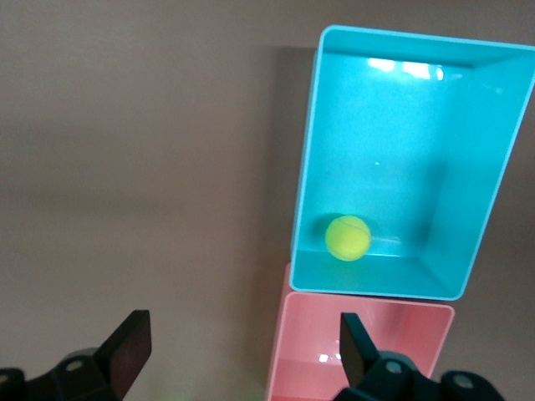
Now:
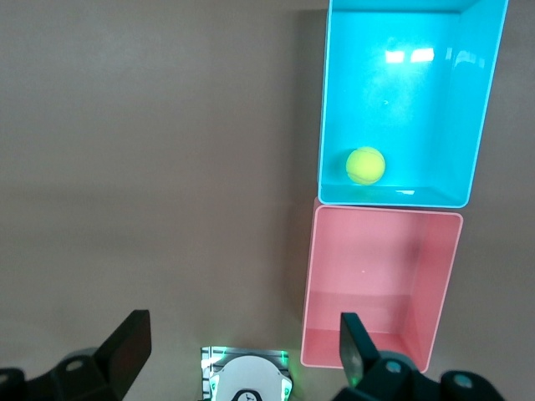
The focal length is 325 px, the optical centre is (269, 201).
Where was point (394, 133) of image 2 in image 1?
[383, 198]
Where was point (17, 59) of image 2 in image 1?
out of view
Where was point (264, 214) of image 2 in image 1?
[227, 278]
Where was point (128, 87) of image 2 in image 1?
[61, 124]
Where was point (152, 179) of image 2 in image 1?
[93, 233]
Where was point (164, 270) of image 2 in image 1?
[109, 331]
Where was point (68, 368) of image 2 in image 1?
on the gripper
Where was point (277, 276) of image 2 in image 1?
[240, 342]
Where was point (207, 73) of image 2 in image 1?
[162, 114]
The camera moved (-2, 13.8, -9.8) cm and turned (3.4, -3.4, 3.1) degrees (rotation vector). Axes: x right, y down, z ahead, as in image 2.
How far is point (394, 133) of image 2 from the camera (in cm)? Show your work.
In image 1: (383, 198)
Lens distortion: small
Corrected for the turn = (383, 198) rotated by (-3.4, 3.4, -3.1) degrees = (405, 211)
Shift in y = 211 - 133 = 78 px
Pixels from centre = 211 - 201 = 10 px
Depth = (focal length * move down - pixels from centre * move ahead) / shift = (325 * 13.8 - 10 * (-9.8)) / 78 = (4485 - (-98)) / 78 = 4583 / 78 = 58.8 cm
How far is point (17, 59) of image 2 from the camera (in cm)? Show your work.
In image 1: out of view, so can't triangulate
Depth by eye ≈ 57.0 cm
